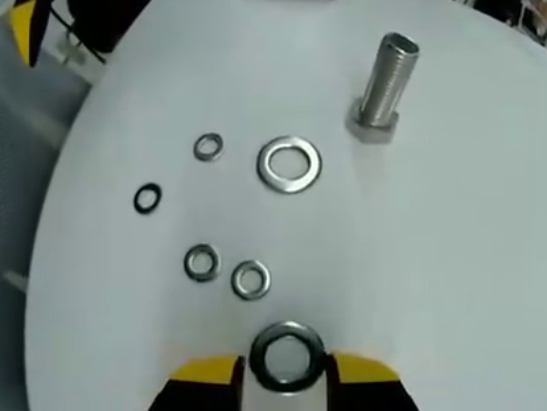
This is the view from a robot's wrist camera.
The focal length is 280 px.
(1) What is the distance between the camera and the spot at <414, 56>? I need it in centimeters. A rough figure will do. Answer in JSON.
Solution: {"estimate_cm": 10}
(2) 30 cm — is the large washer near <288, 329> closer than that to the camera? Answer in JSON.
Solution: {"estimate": true}
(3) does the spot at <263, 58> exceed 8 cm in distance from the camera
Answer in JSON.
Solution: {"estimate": true}
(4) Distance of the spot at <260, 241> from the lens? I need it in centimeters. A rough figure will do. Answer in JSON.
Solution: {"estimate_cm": 14}
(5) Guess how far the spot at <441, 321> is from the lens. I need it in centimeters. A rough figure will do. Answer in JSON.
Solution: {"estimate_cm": 12}
